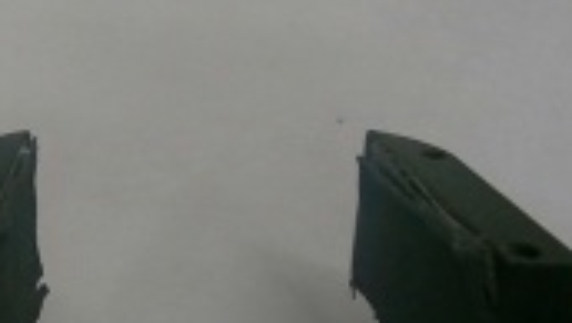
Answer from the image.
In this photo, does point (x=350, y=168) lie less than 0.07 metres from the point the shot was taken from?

no

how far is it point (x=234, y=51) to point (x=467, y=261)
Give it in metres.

Approximately 0.090 metres.

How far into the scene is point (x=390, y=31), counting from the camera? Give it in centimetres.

Looks like 15.9 centimetres.

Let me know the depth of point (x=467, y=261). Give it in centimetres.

7.5 centimetres, roughly.

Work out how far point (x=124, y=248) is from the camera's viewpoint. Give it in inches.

Approximately 5.0 inches.

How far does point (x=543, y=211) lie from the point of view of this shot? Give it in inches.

Point (x=543, y=211) sits about 5.4 inches away.

